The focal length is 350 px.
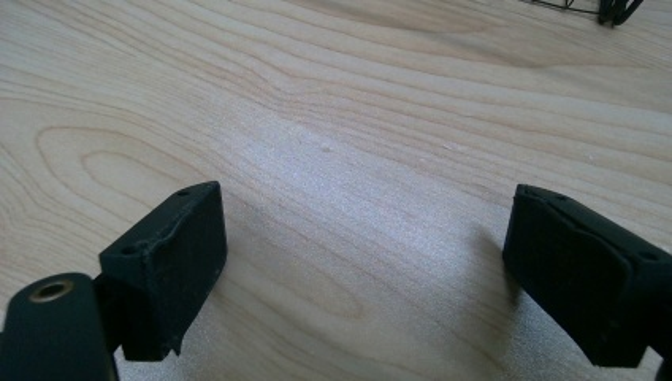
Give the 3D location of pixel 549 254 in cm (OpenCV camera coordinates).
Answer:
(4.6, 1.4, 7.3)

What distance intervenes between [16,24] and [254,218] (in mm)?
141

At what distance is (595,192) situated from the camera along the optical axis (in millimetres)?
110

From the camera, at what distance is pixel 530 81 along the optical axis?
131 mm

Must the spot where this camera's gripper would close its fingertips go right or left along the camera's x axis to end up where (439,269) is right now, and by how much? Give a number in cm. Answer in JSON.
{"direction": "right", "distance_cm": 2.1}

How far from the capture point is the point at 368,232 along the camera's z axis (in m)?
0.104

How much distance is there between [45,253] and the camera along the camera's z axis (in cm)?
10.0

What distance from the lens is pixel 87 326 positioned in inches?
2.01

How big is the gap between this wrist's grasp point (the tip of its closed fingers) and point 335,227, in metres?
0.013

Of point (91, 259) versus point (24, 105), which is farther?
point (24, 105)

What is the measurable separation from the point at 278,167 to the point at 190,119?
38 mm

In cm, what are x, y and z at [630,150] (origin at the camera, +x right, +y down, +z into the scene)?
(10.1, -1.4, 11.7)

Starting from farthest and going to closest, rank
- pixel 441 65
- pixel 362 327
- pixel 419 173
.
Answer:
pixel 441 65
pixel 419 173
pixel 362 327

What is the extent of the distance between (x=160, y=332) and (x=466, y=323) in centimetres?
7.4

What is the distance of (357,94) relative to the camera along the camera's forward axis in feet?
0.420

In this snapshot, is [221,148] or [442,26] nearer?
[221,148]

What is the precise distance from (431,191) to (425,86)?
0.044m

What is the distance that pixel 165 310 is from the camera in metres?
0.064

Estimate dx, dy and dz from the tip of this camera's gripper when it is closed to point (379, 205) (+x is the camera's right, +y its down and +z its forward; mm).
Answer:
(5, -2, -5)

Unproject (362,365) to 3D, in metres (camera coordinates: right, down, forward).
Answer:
(0.007, 0.045, 0.087)

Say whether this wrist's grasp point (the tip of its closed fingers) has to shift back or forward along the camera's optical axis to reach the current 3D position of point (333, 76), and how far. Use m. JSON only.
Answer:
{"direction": "forward", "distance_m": 0.019}

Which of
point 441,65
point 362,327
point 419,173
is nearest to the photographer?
point 362,327

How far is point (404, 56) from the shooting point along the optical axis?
5.39 inches

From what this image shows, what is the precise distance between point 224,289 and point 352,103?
76 millimetres

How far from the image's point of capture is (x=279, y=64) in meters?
0.135

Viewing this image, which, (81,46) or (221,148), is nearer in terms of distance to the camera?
(221,148)

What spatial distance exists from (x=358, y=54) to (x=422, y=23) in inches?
1.32
